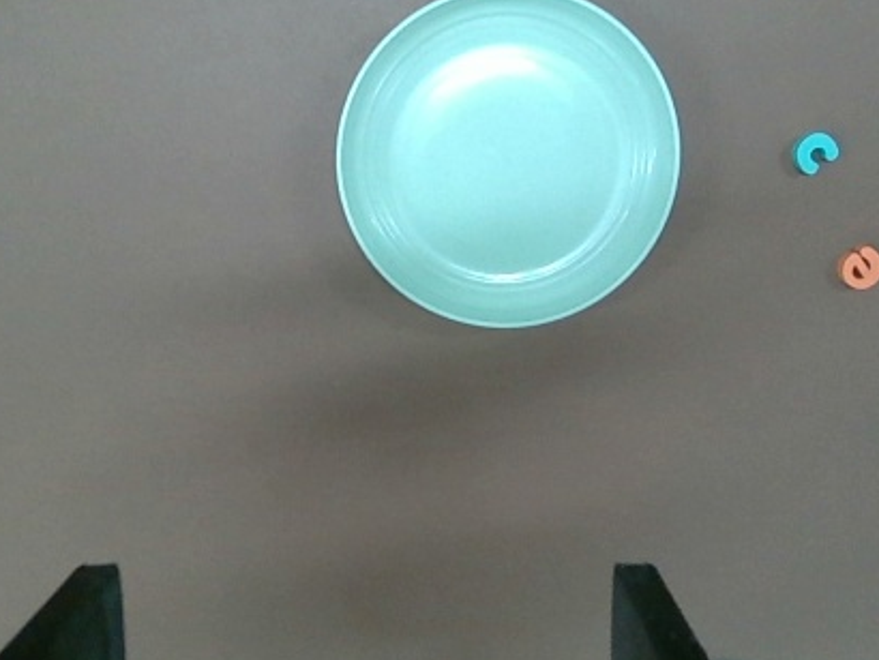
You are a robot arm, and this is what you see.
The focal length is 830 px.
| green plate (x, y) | (504, 155) |
